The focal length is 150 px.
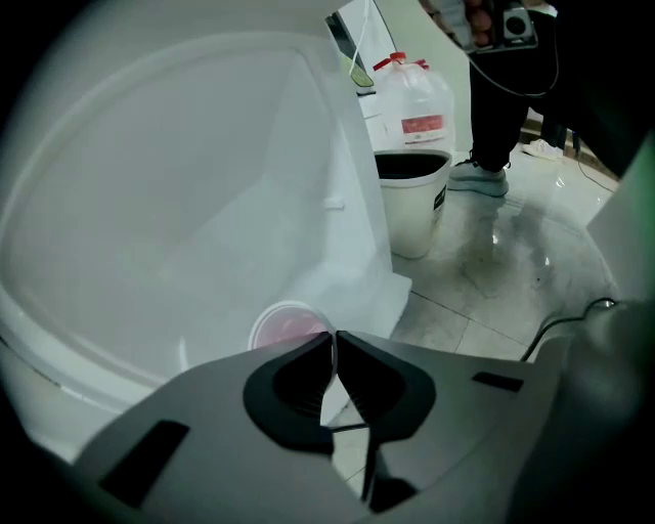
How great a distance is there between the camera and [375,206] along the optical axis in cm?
19.7

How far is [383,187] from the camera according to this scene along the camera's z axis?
0.809 ft

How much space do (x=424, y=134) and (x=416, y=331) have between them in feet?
2.473

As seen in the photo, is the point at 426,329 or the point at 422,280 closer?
the point at 426,329

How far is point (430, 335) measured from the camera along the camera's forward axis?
0.836 ft

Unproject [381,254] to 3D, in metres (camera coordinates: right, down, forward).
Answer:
(0.088, -0.008, 0.251)

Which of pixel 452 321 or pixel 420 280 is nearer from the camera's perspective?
pixel 452 321

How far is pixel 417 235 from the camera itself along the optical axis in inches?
12.19

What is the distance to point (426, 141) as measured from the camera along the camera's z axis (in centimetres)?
50.9

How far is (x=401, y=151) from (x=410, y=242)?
245 mm

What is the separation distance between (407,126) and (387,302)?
726mm

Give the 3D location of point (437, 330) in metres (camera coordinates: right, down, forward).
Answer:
(0.217, 0.142, 0.254)

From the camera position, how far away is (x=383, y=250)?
0.818 feet

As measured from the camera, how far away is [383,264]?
0.271m

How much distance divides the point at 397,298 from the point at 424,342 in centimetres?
10.8

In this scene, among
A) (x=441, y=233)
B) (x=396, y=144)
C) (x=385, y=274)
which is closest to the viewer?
(x=385, y=274)

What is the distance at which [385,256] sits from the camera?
0.263m
